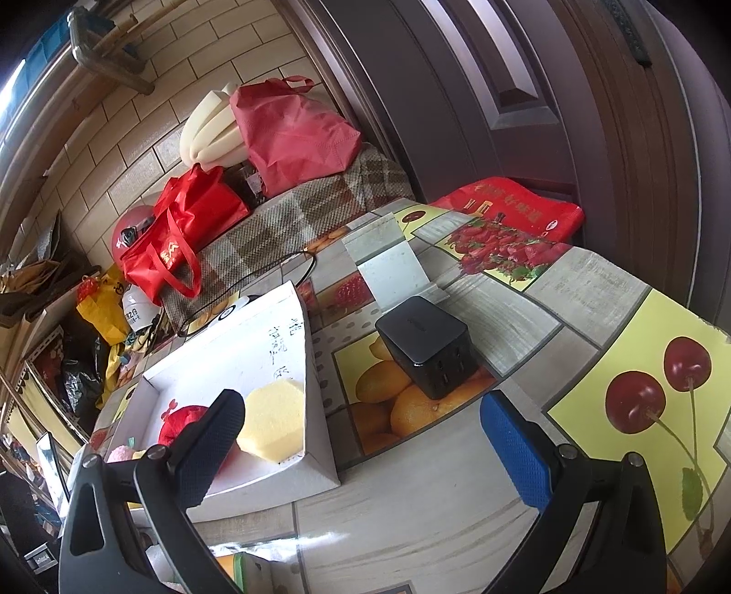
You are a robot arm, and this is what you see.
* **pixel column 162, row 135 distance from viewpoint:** 67 centimetres.
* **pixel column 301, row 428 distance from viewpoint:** 17 centimetres.
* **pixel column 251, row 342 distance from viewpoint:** 33 centimetres.
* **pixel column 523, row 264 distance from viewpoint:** 21 centimetres.
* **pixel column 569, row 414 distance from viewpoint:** 11 centimetres.
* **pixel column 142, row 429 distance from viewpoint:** 27 centimetres.
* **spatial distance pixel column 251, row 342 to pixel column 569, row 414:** 33 centimetres.
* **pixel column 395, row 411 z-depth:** 17 centimetres.
